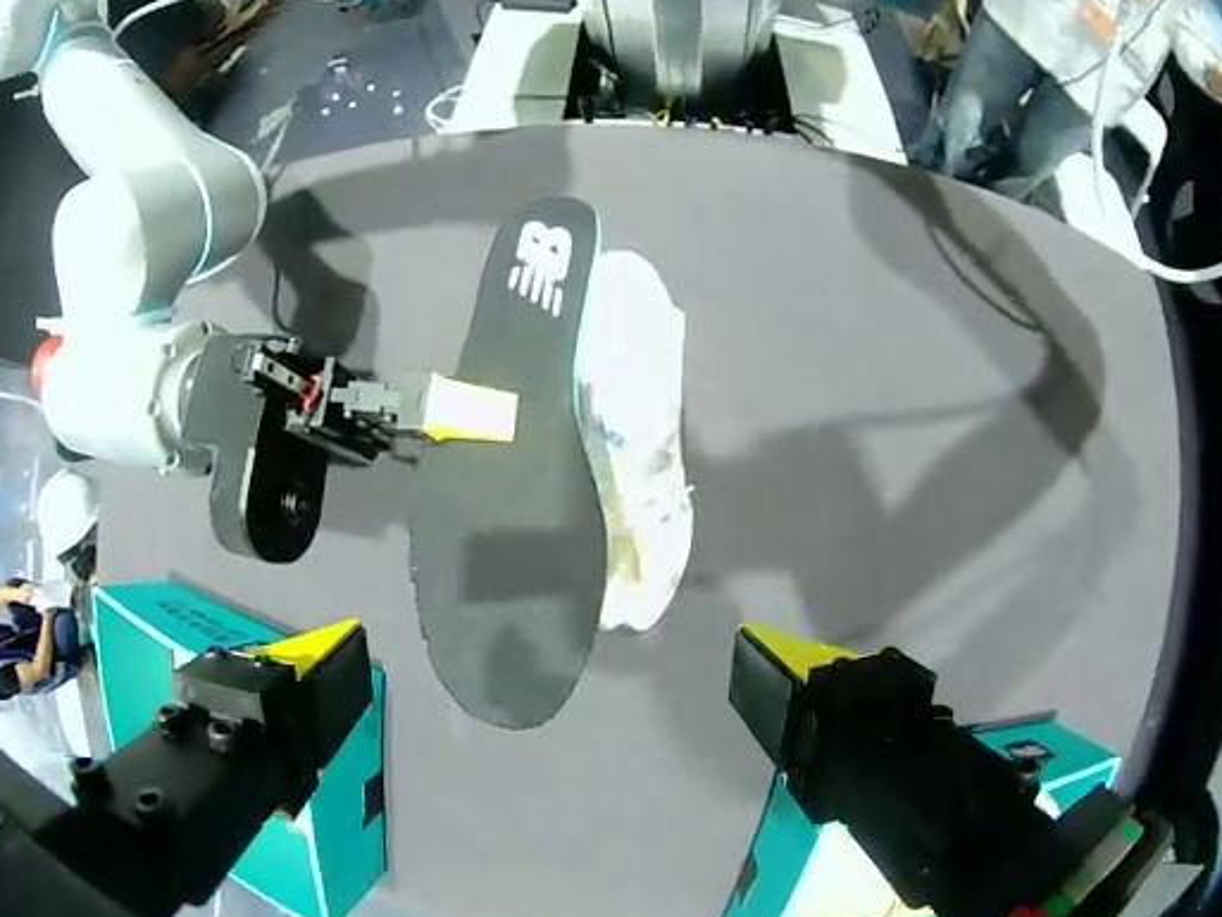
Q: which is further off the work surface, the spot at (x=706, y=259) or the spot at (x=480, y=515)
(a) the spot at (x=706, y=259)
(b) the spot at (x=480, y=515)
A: (b)
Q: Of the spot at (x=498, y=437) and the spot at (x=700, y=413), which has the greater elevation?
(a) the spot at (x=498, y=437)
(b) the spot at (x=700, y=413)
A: (a)
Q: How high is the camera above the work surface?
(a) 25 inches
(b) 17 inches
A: (b)
